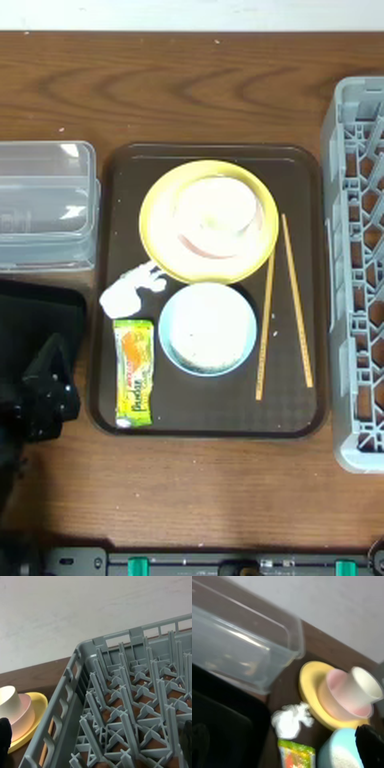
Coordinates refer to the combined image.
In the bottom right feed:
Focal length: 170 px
The lateral offset of the tub @ (217,639) from the gripper fingertips is 90 millimeters to the left.
The tool-frame vertical offset from the gripper line to the tub @ (217,639) comes out to 8 millimeters up.
